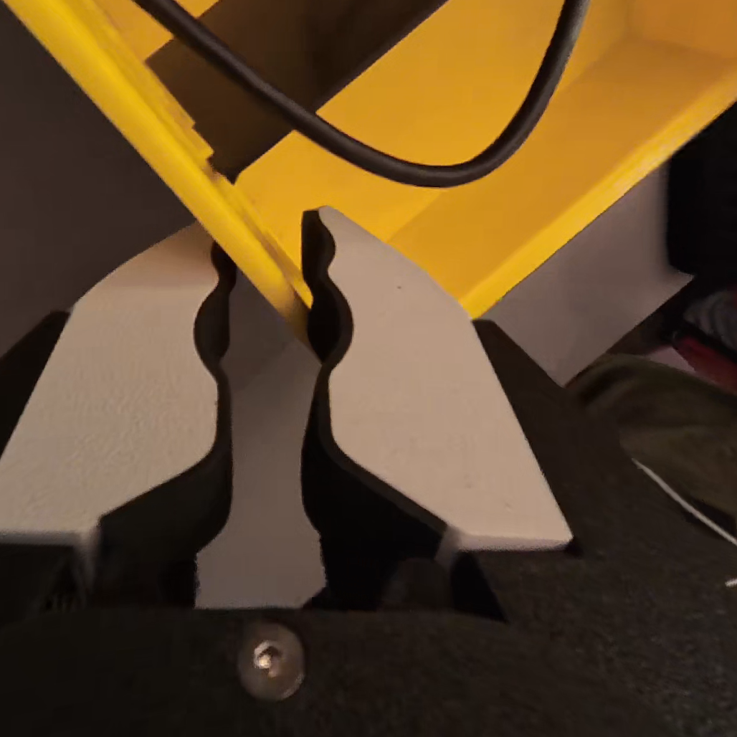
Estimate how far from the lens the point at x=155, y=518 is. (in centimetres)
6.8 centimetres
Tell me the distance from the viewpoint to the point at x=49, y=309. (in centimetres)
18.8 centimetres
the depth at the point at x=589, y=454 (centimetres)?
8.2 centimetres
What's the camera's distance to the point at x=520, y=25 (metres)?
0.221 metres
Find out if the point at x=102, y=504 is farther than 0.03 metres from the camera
Yes
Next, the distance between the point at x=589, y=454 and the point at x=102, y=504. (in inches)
2.3 inches
